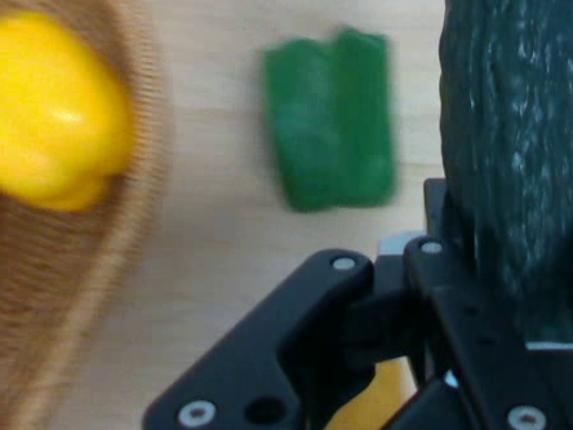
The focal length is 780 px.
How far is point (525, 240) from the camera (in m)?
0.16
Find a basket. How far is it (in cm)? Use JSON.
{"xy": [50, 273], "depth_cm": 36.8}
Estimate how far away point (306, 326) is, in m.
0.12
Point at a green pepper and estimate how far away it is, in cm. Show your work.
Location: (325, 89)
Opposite edges: (325, 43), (334, 204)
Apparent size = sqrt((334 - 325)^2 + (204 - 43)^2) = 161 px
Physical size: about 7.0 cm
Depth = focal length * physical size / apparent size = 780 * 7.0 / 161 = 33.9 cm
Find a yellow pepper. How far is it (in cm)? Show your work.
Location: (48, 107)
Opposite edges: (49, 17), (49, 208)
Apparent size = 208 - 17 = 191 px
Physical size: about 8.2 cm
Depth = focal length * physical size / apparent size = 780 * 8.2 / 191 = 33.5 cm
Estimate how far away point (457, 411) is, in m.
0.10
